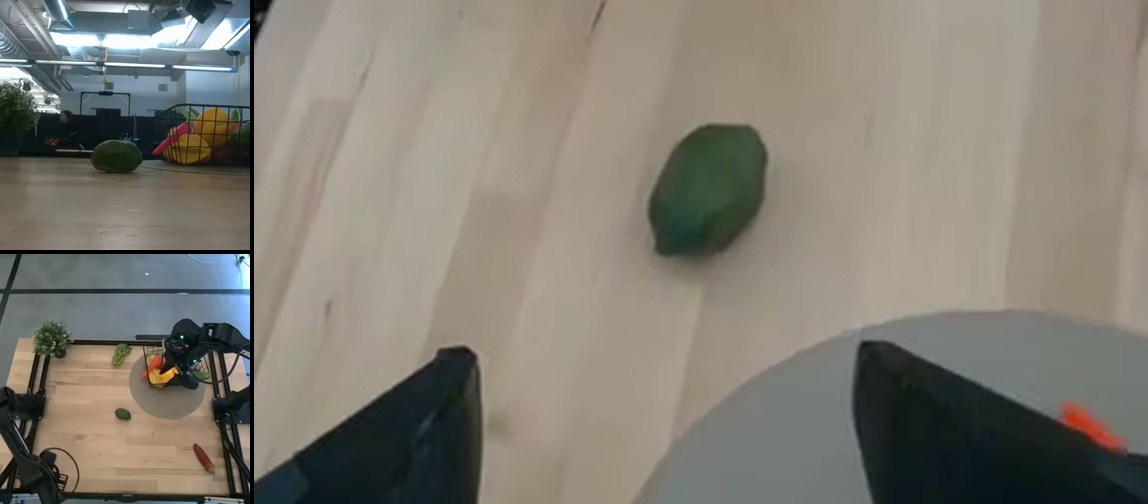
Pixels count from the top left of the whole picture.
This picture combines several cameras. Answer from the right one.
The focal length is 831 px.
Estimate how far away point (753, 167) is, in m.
0.405
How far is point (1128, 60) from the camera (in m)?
0.415
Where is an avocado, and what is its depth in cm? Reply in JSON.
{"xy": [709, 193], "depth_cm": 39.9}
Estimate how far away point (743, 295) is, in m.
0.417
